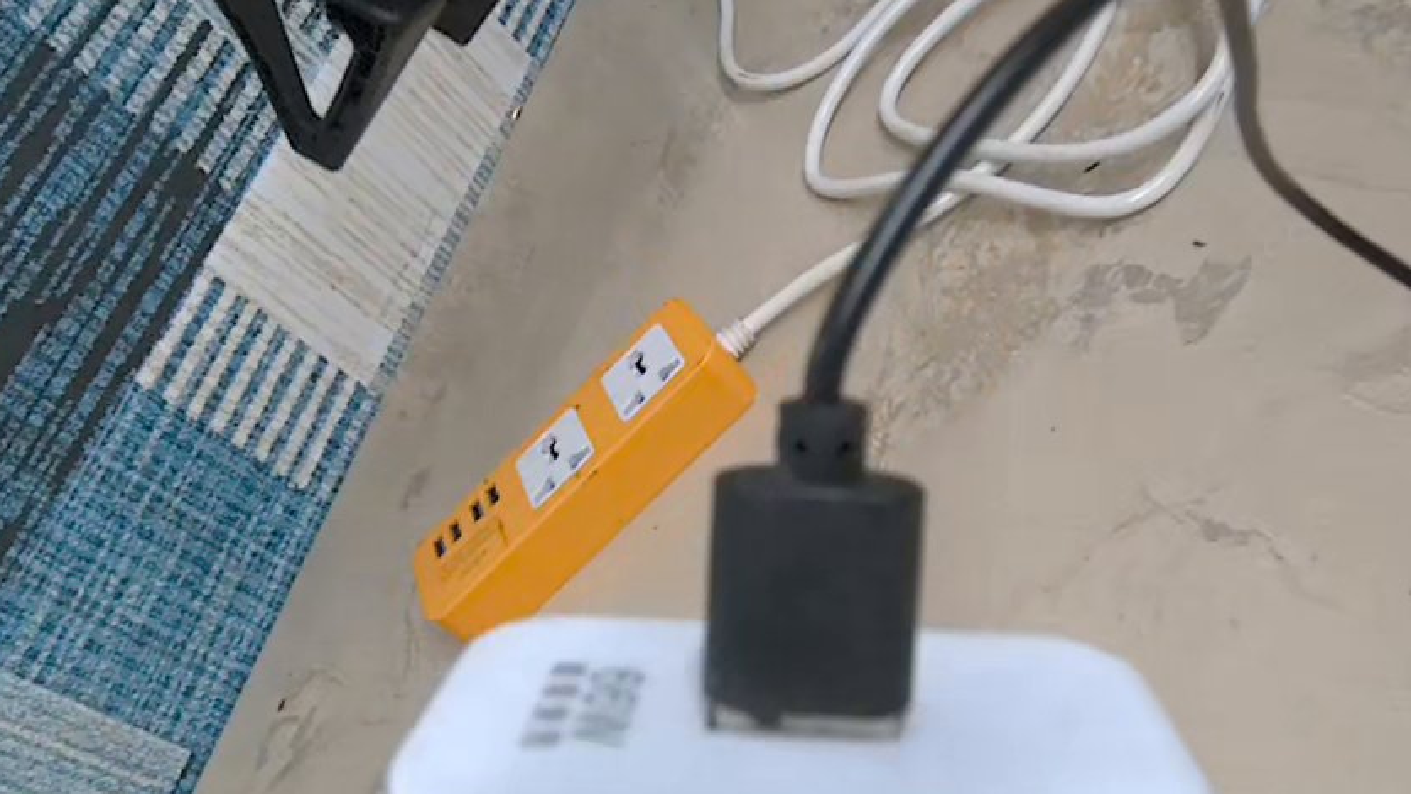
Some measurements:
gripper aperture needed for the orange power strip? (Unit: cm) Return JSON.
=> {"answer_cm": 5.2}
What does the orange power strip measure lengthwise? (Unit: cm) Return JSON.
=> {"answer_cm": 15.6}
